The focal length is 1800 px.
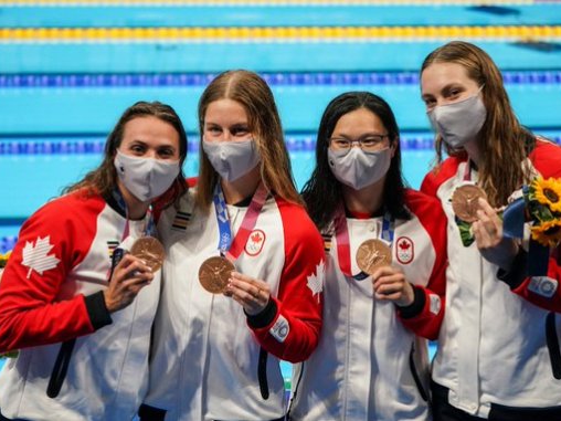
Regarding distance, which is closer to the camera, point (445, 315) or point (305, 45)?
point (445, 315)

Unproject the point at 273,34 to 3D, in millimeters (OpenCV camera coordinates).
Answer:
(-65, -1595, 16359)

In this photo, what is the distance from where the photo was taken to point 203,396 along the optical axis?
193 inches

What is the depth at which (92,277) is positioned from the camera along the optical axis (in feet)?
15.7

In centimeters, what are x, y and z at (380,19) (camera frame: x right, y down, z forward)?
(94, -179, 1689)

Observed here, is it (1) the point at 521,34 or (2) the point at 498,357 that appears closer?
(2) the point at 498,357

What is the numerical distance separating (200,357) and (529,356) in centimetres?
89

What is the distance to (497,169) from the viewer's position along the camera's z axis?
4.89m

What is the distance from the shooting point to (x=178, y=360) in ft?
16.1

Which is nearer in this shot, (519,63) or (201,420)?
(201,420)

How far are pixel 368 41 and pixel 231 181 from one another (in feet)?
37.0

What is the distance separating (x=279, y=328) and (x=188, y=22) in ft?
39.9

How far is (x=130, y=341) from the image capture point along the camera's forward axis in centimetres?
482

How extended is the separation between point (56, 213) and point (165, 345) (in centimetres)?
50

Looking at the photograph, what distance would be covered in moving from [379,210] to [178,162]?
0.62m

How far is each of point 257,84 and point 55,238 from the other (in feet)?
2.56

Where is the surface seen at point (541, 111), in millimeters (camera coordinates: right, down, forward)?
(2059, -784, 14207)

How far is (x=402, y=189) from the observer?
5.24m

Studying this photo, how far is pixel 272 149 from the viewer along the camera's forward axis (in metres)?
5.04

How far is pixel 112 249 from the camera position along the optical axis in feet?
15.7

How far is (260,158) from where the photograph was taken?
5012 mm
